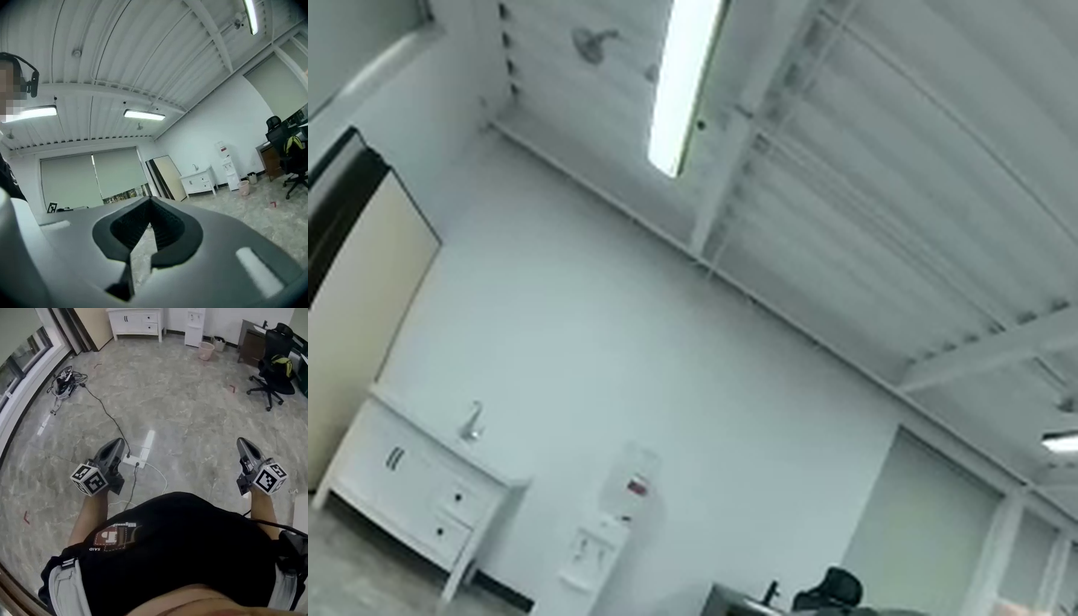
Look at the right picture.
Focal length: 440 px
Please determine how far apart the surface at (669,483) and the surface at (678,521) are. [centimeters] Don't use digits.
twenty-eight centimetres
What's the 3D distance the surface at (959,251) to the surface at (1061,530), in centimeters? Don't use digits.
three hundred eighty-five centimetres
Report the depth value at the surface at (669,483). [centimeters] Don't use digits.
three hundred five centimetres
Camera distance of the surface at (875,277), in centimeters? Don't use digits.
two hundred seventy-seven centimetres
